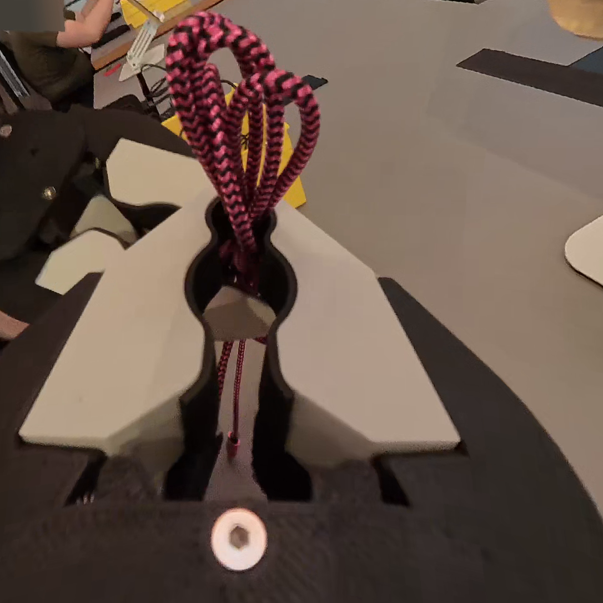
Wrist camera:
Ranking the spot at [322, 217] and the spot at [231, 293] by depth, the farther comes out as the spot at [322, 217].
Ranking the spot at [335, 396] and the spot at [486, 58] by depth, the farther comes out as the spot at [486, 58].
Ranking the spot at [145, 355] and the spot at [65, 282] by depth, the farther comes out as the spot at [65, 282].
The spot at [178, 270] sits 3.6 inches from the camera.
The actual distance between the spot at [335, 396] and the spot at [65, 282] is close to 4.8 inches.
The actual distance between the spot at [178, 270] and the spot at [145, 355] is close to 0.9 inches.
